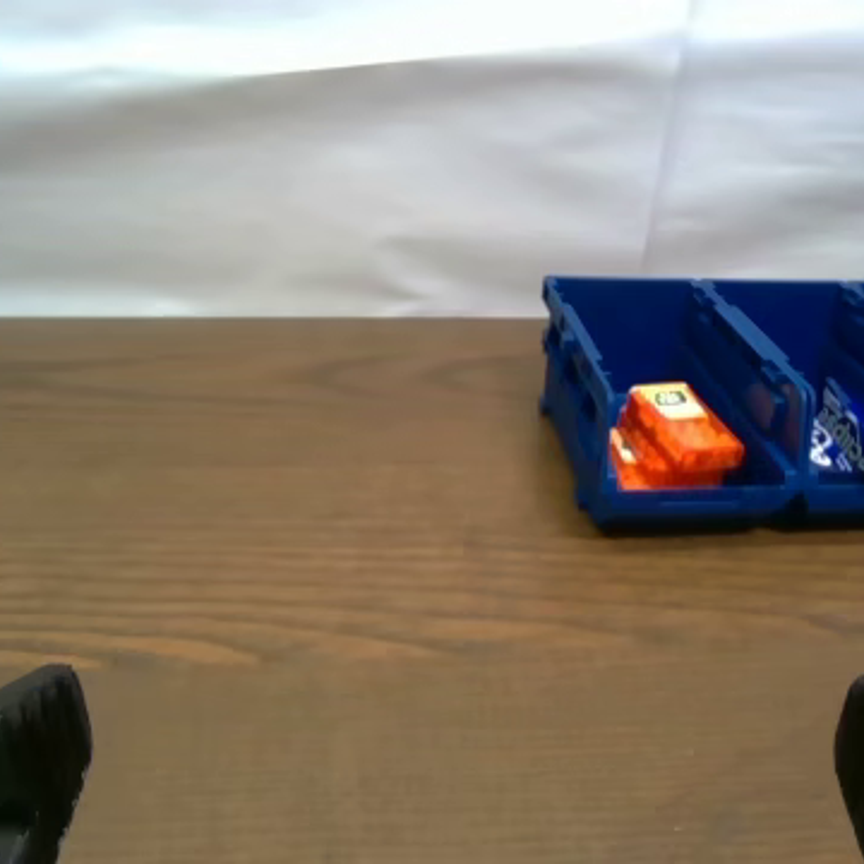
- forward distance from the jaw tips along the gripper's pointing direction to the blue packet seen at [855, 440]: 32 centimeters.
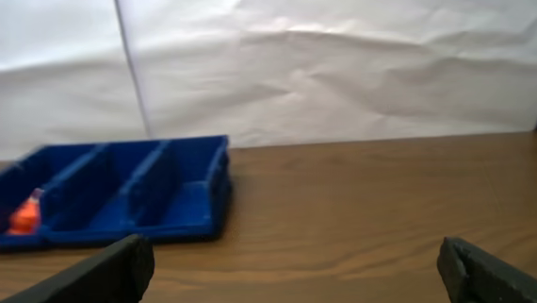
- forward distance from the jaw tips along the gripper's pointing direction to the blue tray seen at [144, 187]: 24 centimeters.
